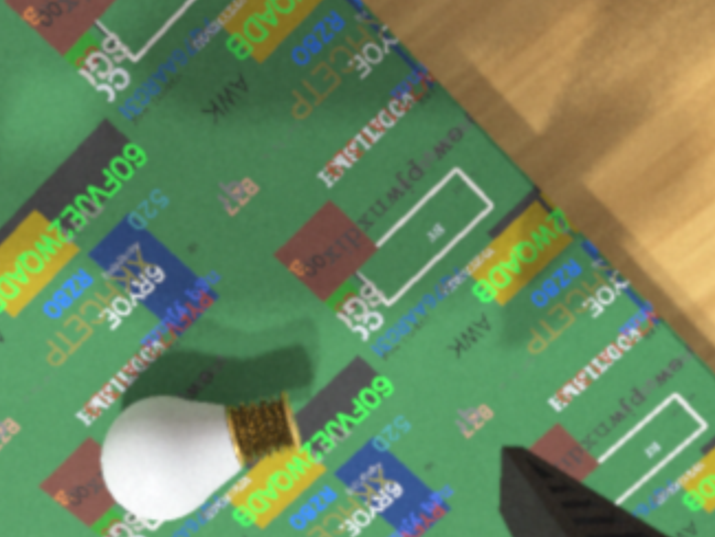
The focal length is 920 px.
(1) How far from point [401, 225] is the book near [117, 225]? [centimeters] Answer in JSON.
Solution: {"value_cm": 5.4}
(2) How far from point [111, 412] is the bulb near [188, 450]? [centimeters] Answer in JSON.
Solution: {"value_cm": 2.5}
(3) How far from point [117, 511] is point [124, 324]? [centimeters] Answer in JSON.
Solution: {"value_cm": 4.1}
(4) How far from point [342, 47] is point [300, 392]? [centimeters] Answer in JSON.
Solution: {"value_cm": 6.8}
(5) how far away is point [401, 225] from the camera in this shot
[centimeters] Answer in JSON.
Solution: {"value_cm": 17.9}
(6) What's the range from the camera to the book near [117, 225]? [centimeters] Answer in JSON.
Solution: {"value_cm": 17.0}
